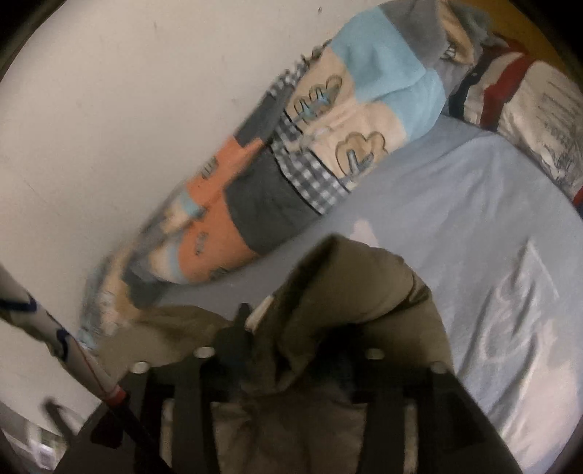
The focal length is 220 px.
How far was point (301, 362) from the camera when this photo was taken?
78 millimetres

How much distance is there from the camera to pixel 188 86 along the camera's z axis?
54.4 centimetres

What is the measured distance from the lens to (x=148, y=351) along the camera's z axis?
15.2 cm

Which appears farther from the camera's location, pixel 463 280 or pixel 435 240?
pixel 435 240

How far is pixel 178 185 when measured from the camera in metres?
0.809

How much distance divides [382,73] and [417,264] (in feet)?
0.899

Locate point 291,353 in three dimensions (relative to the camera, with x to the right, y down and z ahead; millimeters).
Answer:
(1, 39, 80)

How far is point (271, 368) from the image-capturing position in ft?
0.271

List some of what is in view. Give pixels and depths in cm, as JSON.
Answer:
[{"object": "bedsheet", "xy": [456, 204], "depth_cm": 22.0}]

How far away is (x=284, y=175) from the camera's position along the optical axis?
0.328 meters

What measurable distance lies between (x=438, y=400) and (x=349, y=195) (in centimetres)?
32.8

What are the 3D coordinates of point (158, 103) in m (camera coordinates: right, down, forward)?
(-0.457, -0.524, 0.560)

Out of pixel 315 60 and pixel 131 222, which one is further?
pixel 131 222

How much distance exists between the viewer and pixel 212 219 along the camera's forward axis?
1.298 ft

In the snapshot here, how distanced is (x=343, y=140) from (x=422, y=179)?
0.130 metres

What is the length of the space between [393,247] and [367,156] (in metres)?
0.140

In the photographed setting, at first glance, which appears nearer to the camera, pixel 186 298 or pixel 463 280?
pixel 463 280

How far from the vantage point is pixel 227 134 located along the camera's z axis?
2.299ft
